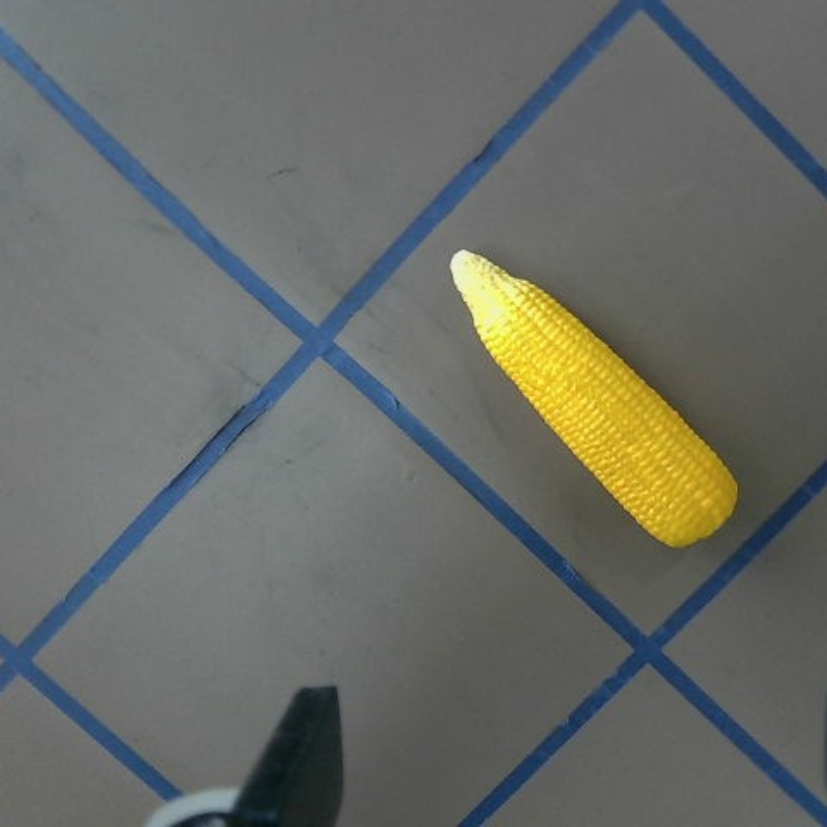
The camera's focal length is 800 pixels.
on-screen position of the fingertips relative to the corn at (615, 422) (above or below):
below
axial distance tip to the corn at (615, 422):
21.7 cm
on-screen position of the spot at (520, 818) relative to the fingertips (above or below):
below
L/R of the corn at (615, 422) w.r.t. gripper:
right
